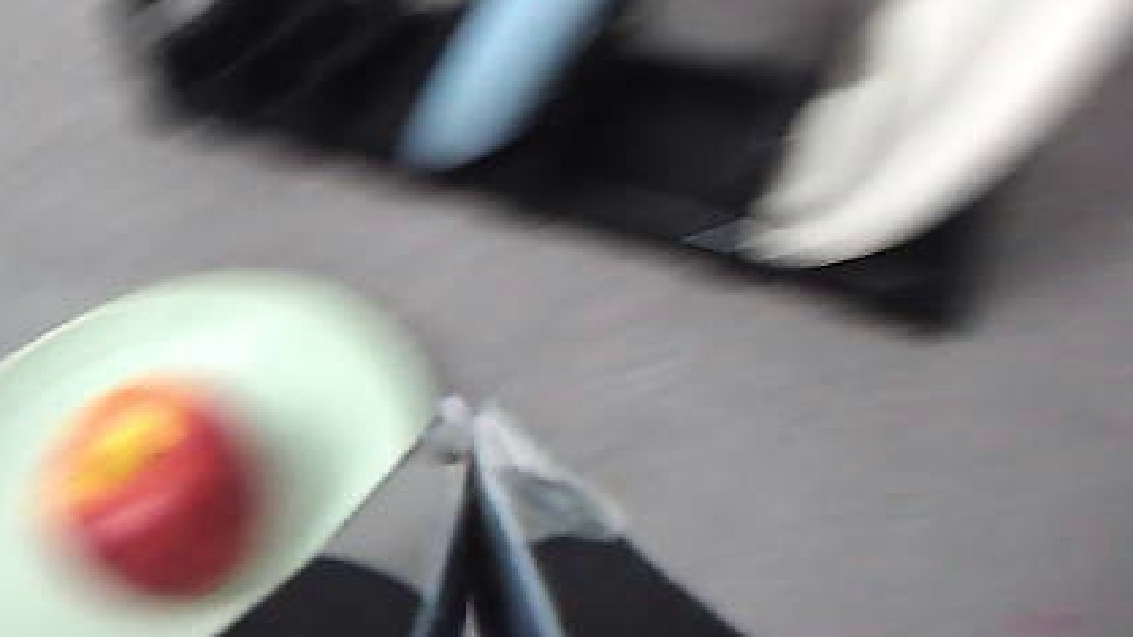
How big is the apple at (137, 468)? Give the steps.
Real size ≈ 7.4 cm
Opposite edges: (81, 412), (234, 565)
Size in the image = √((234 - 81)² + (565 - 412)²) = 216 px
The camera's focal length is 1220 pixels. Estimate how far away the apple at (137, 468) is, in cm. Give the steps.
Depth = focal length · real size / size in the image = 1220 · 7.4 / 216 = 41.8 cm
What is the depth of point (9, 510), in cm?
46.8
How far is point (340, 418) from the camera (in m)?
0.472
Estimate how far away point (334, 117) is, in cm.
59.1
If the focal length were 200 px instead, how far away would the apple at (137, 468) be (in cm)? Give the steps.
Depth = focal length · real size / size in the image = 200 · 7.4 / 216 = 6.9 cm
